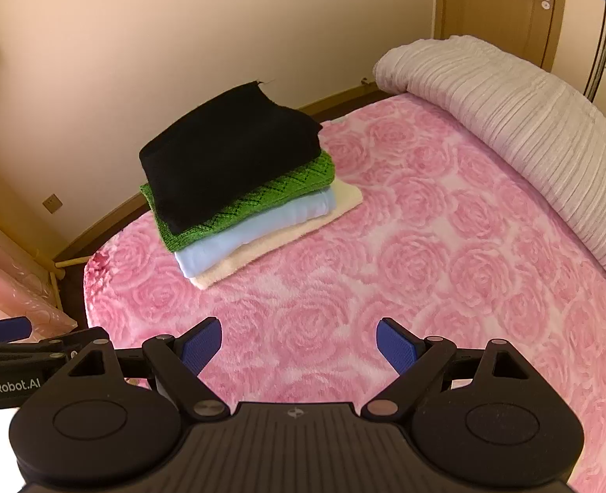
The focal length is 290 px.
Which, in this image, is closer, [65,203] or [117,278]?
[117,278]

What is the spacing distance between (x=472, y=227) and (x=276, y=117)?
39.9cm

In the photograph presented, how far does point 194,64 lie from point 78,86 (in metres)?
0.50

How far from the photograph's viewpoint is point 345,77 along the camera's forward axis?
1477mm

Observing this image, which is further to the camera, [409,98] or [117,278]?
[409,98]

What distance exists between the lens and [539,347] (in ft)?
1.17

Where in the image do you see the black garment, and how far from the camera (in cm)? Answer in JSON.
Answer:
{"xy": [232, 155], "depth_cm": 36.8}

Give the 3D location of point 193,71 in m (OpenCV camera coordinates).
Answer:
(-0.459, -0.749, 1.031)

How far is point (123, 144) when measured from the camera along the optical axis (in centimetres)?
107.4

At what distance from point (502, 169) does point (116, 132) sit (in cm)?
137.8

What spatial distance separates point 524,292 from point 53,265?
62.64 inches

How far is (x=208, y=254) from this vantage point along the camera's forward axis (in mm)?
401

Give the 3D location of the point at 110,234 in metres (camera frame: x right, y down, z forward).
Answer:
(-0.971, -0.070, 1.267)

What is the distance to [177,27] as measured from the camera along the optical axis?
84.5 cm

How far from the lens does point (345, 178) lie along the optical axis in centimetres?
56.2

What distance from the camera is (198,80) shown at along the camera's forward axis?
1076 millimetres

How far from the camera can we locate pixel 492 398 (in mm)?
53

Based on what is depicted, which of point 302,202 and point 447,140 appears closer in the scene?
point 302,202
